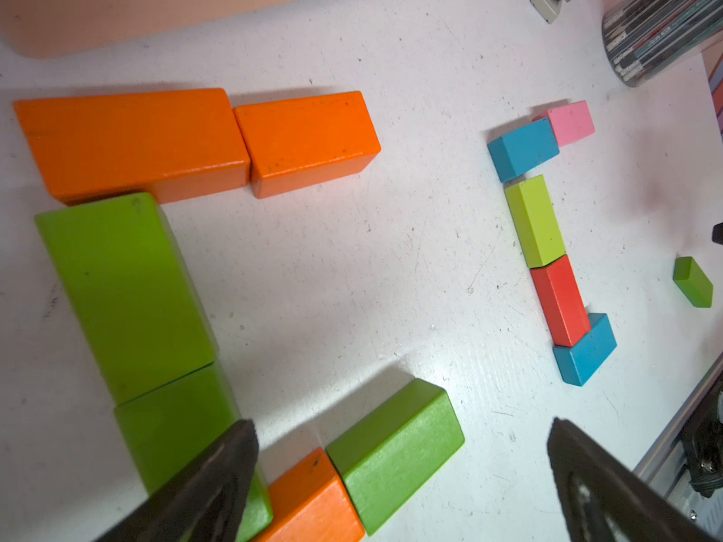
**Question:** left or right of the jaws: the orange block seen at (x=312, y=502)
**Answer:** left

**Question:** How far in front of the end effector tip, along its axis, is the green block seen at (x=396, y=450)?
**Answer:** 2.4 cm

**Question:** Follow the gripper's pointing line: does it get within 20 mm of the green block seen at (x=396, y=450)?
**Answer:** no

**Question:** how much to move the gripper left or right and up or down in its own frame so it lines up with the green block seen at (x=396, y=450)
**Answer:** left by 0.1 cm; down by 4.2 cm

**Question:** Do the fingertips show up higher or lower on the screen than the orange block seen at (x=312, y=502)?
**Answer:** higher

